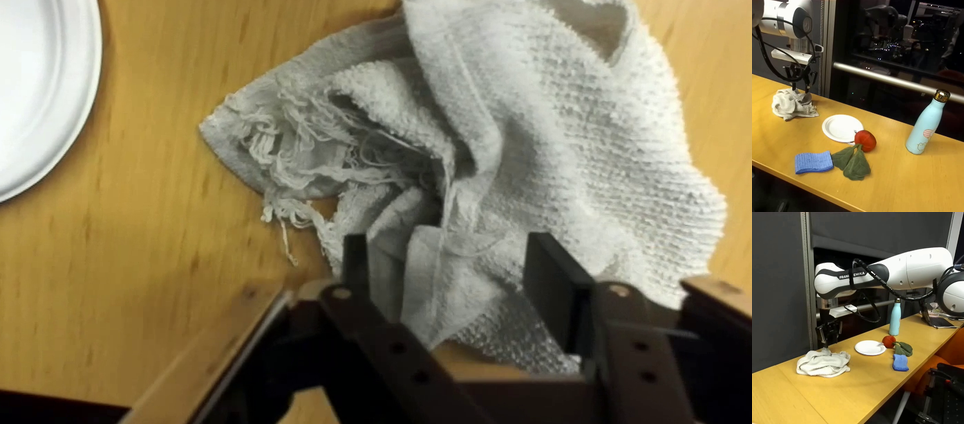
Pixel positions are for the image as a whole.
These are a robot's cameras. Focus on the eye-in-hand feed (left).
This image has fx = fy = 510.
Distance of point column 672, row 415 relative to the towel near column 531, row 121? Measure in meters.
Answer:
Best guess: 0.130 m.
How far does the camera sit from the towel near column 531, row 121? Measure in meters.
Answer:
The towel near column 531, row 121 sits about 0.194 m away.
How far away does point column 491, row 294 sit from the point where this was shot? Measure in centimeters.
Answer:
Looks like 21.2 cm.
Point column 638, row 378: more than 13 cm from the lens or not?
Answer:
no
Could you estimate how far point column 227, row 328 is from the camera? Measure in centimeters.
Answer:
Approximately 10.7 cm.
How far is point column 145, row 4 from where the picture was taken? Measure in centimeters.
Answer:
22.7 cm, roughly.
